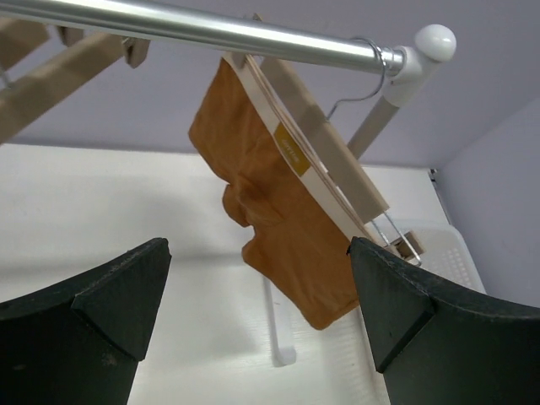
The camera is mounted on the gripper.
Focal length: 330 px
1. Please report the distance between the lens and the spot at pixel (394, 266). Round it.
Roughly 11 cm
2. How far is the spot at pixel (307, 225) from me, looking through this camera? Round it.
Roughly 35 cm
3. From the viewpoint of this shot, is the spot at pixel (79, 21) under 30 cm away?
Yes
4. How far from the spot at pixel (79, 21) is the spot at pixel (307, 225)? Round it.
Roughly 26 cm
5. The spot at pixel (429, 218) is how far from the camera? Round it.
Roughly 83 cm
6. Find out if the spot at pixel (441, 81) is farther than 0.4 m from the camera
Yes
